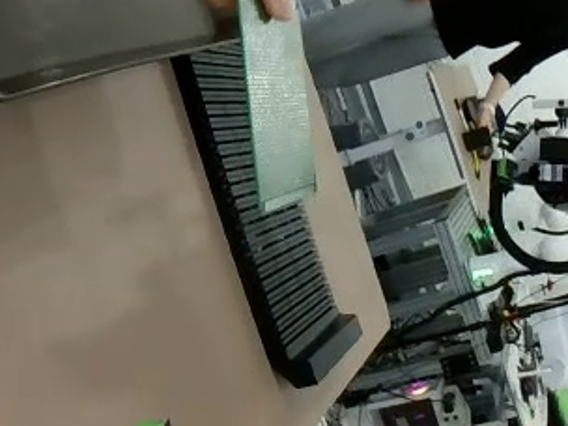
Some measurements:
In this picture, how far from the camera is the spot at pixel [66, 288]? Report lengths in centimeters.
49.9 centimeters
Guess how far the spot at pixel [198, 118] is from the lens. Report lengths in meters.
0.737 meters
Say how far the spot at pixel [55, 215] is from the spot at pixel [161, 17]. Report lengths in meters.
0.231 meters
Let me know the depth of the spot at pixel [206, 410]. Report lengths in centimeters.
61.3 centimeters
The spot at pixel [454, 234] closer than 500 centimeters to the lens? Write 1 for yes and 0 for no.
1
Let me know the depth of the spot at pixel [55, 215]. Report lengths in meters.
0.513 meters
